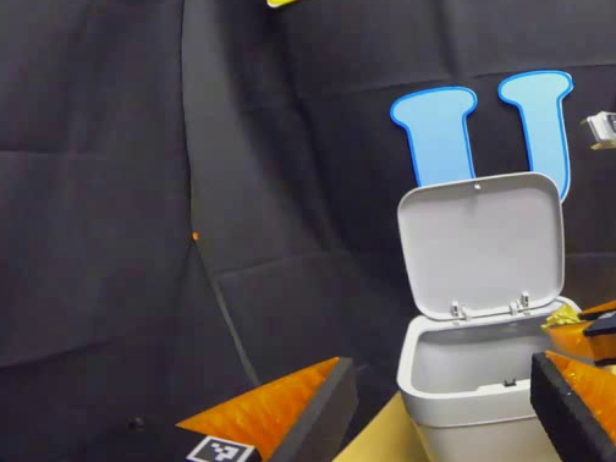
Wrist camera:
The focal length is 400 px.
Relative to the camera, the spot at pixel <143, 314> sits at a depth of 76 cm.
